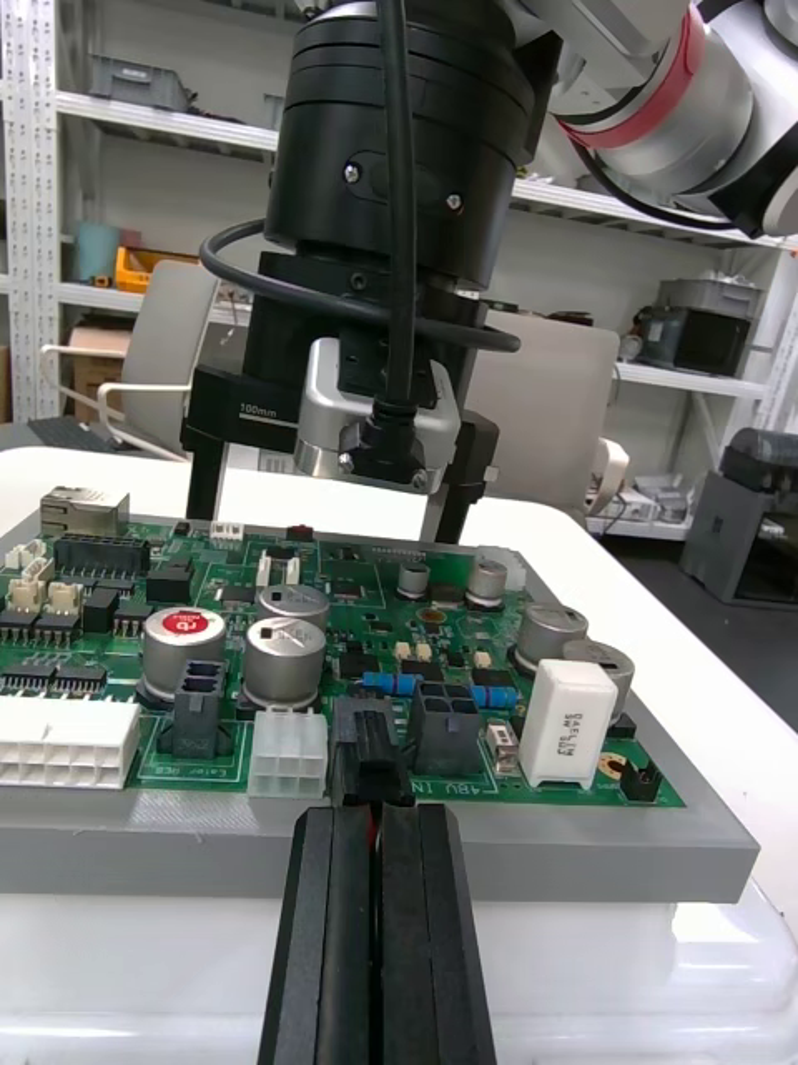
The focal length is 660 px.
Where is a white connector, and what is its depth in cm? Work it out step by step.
Pixel: (40, 741)
Edge pixels: (67, 786), (70, 699)
Apparent size = sqrt((70 - 67)^2 + (786 - 699)^2) = 87 px
Actual size: about 1.6 cm
Distance = focal length * actual size / apparent size = 660 * 1.6 / 87 = 12.1 cm
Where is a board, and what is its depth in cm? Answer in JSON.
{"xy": [378, 619], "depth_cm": 19.8}
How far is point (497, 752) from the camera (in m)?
0.140
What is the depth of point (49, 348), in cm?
181.0
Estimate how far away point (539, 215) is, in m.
2.710
